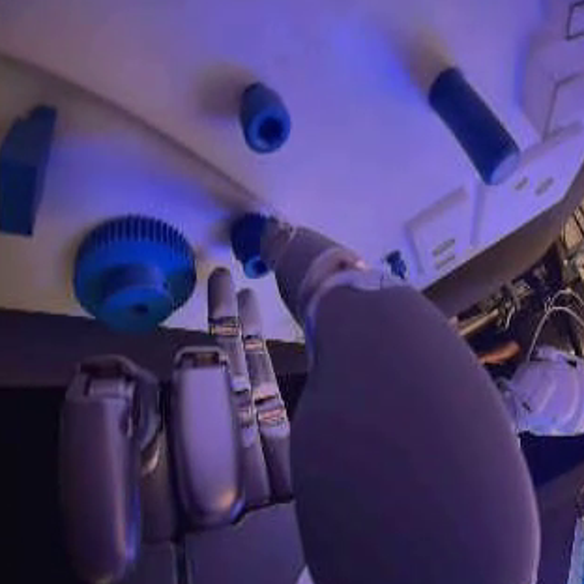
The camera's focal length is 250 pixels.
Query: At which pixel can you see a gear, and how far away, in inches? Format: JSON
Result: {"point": [133, 270], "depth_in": 3.9}
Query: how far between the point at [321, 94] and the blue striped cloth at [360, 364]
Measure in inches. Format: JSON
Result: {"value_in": null}
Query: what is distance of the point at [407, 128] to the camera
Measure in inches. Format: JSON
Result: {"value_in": 3.9}
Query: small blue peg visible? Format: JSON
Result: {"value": true}
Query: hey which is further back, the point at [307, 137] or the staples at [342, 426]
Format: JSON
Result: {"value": null}
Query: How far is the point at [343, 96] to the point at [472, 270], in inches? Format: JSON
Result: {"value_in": 14.1}
